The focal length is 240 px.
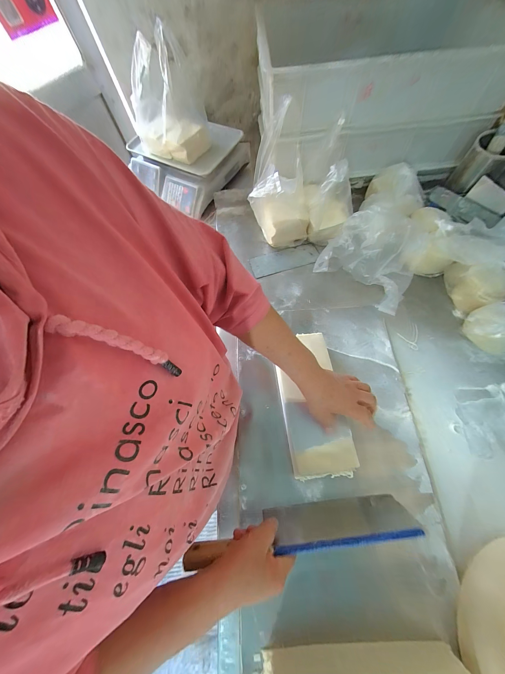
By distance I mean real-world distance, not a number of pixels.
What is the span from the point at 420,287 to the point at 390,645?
0.67 meters

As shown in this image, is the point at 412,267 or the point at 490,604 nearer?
the point at 490,604

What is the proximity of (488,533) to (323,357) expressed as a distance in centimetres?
39.5

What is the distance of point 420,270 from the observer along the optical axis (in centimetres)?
59.9

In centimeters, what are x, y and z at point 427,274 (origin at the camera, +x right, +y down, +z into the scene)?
(44.8, -16.0, 60.4)

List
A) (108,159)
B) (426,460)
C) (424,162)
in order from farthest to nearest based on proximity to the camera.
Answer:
(424,162) → (426,460) → (108,159)

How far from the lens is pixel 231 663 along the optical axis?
359mm

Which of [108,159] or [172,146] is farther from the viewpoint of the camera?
[172,146]

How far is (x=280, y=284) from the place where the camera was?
0.62 meters

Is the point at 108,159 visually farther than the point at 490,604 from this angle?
No

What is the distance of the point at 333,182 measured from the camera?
1.616 ft

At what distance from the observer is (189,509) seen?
24.7 cm

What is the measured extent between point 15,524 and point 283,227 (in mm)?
669

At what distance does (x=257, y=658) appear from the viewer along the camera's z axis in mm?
347

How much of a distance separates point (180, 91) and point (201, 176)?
7.97 inches

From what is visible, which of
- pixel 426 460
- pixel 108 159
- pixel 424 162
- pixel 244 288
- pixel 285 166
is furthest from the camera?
pixel 424 162

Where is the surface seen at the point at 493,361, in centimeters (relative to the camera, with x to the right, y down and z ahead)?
(52.3, 5.4, 51.2)

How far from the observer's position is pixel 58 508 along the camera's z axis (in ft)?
0.41

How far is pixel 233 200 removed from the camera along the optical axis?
718mm

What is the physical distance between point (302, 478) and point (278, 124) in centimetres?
73.2

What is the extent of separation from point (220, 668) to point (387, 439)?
17.61 inches

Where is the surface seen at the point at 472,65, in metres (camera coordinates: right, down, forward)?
(0.467, -0.574, 0.499)

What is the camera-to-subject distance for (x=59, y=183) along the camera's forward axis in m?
0.14
